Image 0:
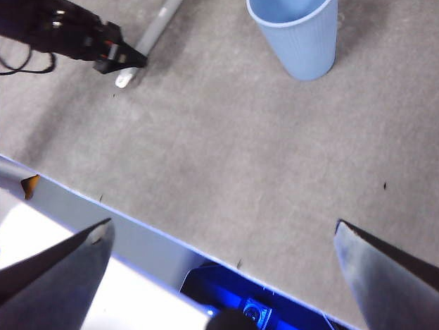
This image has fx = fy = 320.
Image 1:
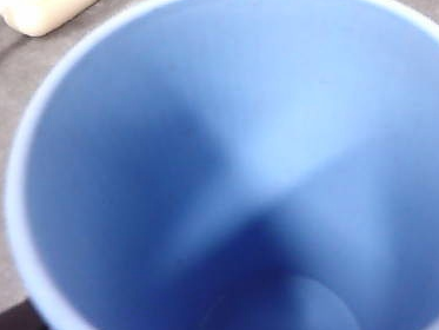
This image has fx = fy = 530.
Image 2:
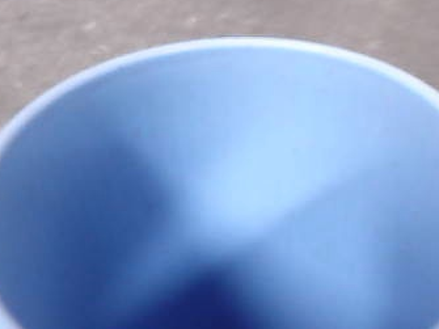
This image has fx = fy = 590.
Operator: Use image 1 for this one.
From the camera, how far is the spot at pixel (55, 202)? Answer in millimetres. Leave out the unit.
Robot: 95
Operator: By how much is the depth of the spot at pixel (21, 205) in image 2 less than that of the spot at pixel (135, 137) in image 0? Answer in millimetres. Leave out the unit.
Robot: 358
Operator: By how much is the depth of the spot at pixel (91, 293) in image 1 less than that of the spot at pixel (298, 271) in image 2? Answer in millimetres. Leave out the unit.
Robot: 33
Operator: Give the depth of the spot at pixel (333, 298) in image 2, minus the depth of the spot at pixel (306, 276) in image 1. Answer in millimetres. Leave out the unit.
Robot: -41
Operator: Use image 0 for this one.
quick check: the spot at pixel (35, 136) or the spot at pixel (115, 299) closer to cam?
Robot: spot at pixel (115, 299)
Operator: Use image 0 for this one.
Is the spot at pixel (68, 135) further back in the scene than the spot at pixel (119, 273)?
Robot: Yep.
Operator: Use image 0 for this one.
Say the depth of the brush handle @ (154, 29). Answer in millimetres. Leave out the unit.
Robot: 492
